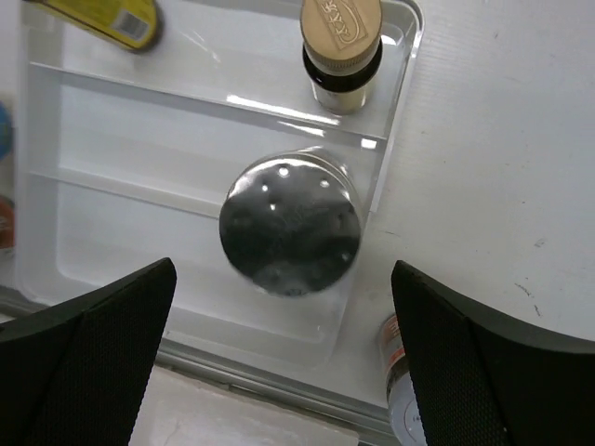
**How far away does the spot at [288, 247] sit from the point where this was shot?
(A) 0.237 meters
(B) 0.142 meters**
(B)

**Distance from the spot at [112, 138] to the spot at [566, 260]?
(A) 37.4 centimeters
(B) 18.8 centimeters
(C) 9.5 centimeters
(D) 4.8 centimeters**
(A)

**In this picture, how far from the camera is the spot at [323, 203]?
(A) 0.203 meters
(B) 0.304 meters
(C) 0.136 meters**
(C)

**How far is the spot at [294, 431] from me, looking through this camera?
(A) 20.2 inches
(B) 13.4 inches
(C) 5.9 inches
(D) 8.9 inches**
(B)

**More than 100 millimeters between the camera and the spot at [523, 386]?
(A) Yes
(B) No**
(B)

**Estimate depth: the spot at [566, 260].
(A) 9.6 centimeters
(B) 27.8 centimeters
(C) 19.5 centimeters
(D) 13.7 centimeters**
(B)

